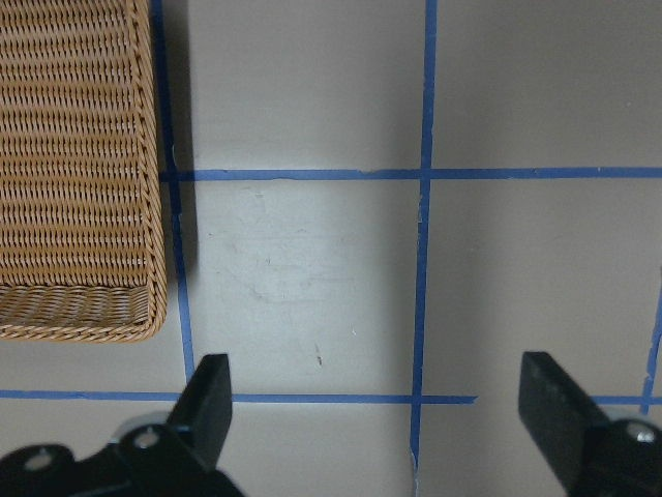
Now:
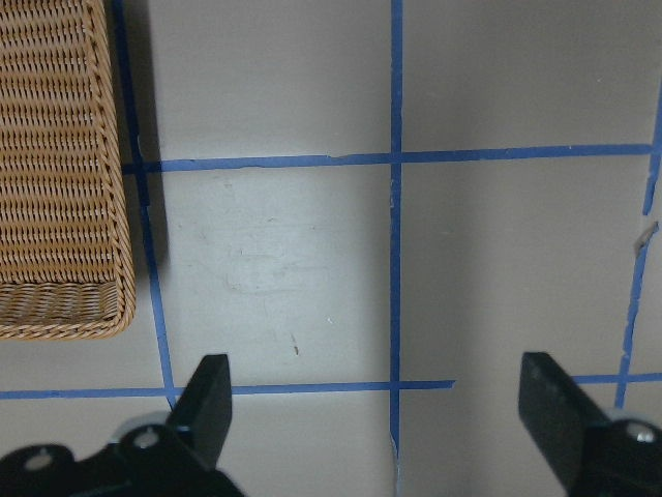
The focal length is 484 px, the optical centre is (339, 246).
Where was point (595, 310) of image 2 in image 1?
[619, 330]
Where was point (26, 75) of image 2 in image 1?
[67, 84]
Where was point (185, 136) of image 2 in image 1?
[219, 147]
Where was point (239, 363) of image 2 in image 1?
[262, 372]
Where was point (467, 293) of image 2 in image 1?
[491, 309]
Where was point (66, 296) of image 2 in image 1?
[96, 299]
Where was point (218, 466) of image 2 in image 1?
on the gripper
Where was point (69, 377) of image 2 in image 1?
[95, 379]
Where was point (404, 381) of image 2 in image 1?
[426, 395]
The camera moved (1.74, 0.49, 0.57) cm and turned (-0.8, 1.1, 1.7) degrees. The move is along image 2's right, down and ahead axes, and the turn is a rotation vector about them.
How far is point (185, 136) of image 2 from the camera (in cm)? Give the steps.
In image 1: (219, 147)
Lens distortion: small
Corrected for the turn = (219, 147) rotated by (0.8, -1.1, -1.7) degrees = (206, 143)
Shift in x = 206 − 185 = 21 px
Pixels from centre = 206 − 339 = -133 px
Depth = (focal length × move right − pixels from centre × move ahead) / shift = (484 × 1.74 − (-133) × 0.57) / 21 = (842.16 − (-75.81)) / 21 = 917.97 / 21 = 43.7 cm
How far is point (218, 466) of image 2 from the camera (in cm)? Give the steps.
In image 1: it moves with the camera, so can't triangulate
Depth by eye ≈ 53.2 cm
